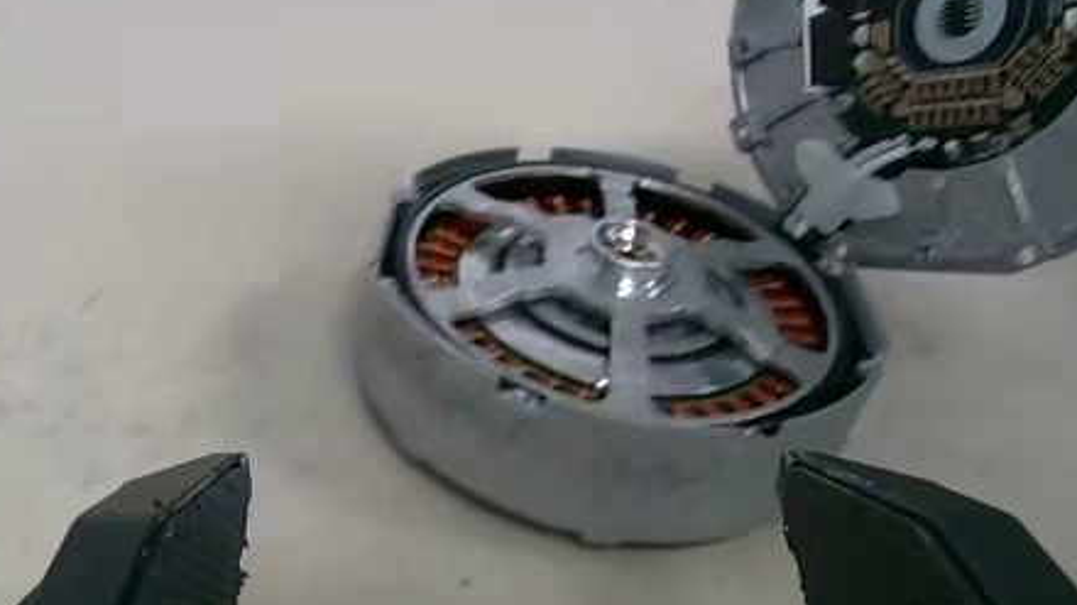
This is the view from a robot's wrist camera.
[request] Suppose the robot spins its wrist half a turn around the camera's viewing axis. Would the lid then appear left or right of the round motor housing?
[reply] left
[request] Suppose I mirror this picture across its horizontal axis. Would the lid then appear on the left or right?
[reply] right
